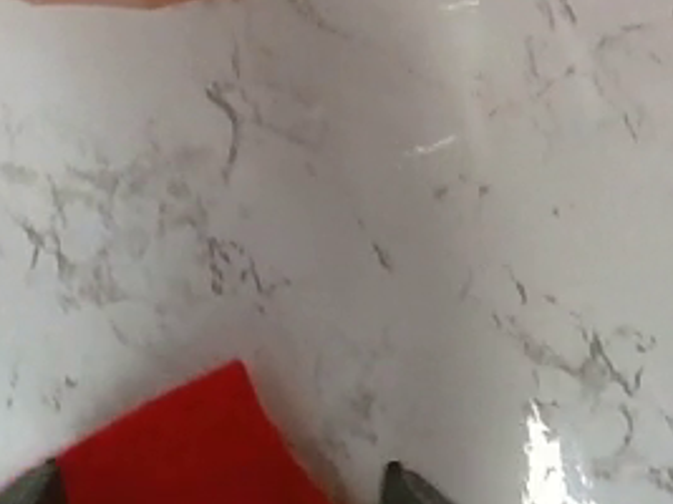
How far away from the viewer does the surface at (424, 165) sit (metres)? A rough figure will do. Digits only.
0.15
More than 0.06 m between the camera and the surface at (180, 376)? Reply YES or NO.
YES.
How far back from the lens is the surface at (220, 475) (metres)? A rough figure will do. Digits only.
0.15
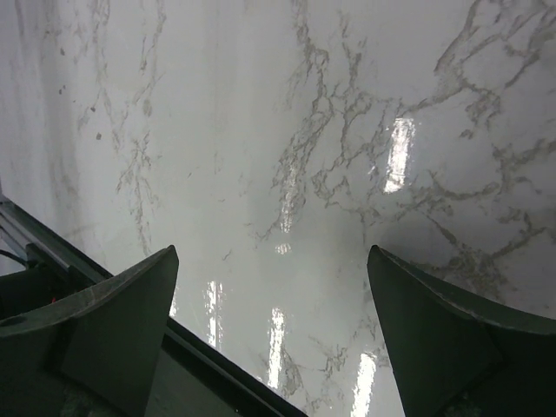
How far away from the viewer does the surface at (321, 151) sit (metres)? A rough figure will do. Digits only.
0.16
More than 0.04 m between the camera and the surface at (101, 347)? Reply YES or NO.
YES.
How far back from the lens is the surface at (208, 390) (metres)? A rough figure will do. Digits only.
0.26
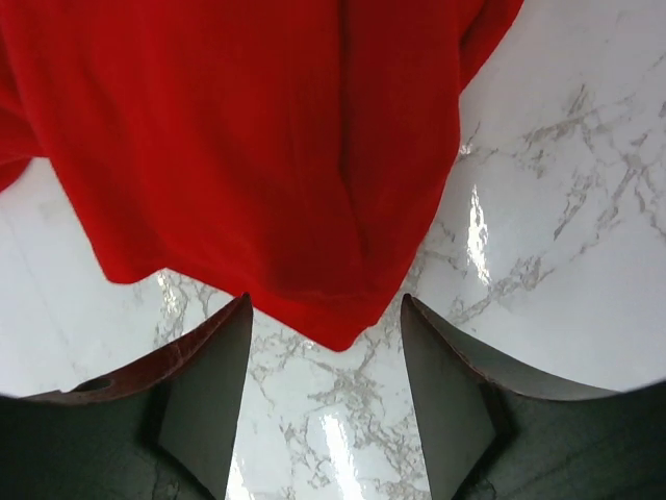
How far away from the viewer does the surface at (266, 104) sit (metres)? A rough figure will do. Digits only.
0.11
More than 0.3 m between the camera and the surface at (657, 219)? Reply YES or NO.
NO.
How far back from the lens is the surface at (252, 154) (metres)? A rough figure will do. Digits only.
0.12
